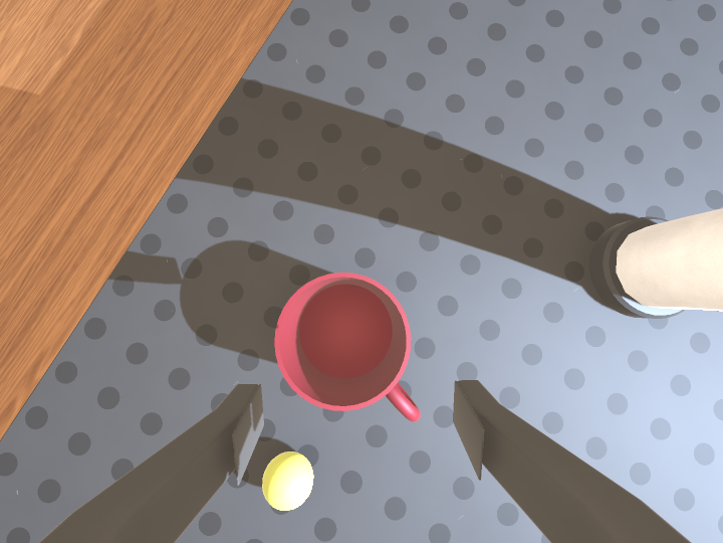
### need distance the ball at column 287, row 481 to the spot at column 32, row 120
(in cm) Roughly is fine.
151 centimetres

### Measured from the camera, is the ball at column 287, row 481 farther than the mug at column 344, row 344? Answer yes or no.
no

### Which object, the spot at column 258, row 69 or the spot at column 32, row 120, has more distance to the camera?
the spot at column 32, row 120

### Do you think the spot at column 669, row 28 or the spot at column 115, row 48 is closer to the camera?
the spot at column 669, row 28

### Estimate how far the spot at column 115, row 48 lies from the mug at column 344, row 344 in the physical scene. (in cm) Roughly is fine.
145 centimetres

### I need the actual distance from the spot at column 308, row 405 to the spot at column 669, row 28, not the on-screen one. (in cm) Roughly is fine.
51 centimetres

